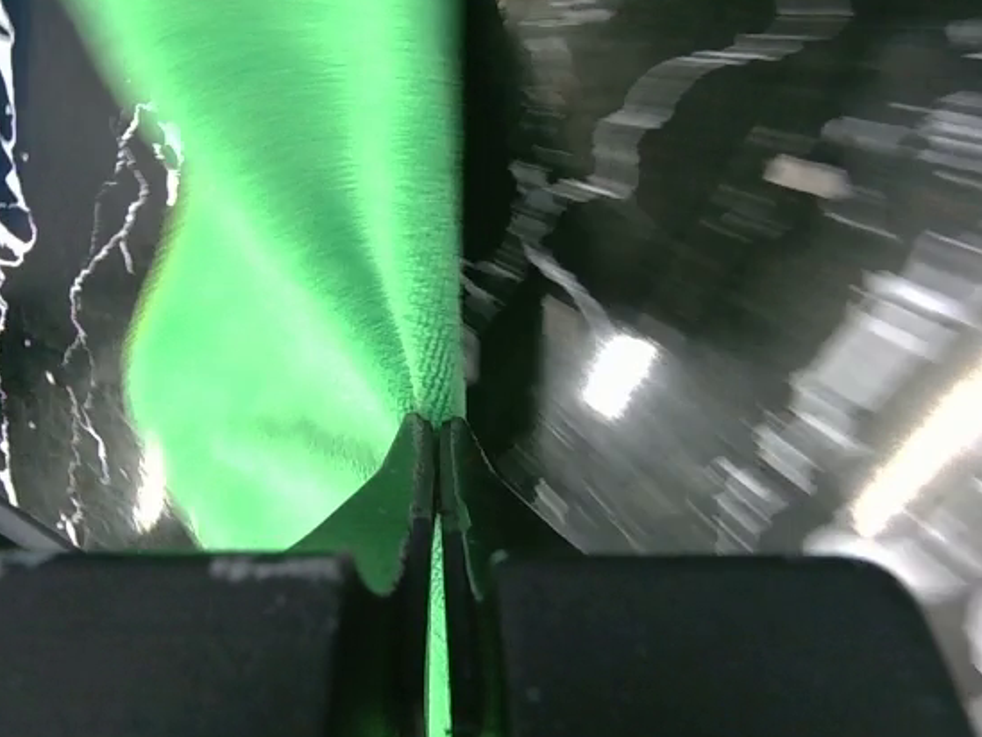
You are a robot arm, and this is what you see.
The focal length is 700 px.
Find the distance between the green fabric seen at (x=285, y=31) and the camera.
about 15.9 centimeters
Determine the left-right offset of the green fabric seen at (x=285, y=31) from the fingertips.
3.4 centimeters left
